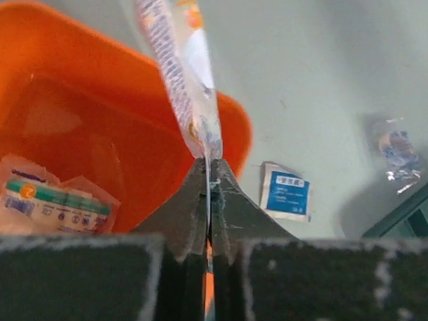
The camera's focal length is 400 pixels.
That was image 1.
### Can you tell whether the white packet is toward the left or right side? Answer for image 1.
right

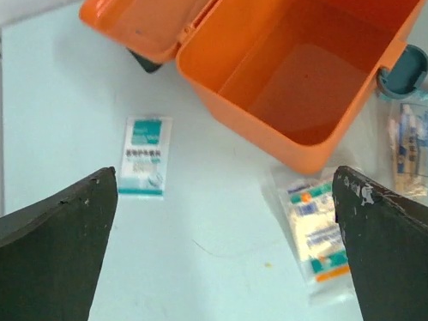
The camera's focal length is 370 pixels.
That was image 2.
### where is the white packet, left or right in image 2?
left

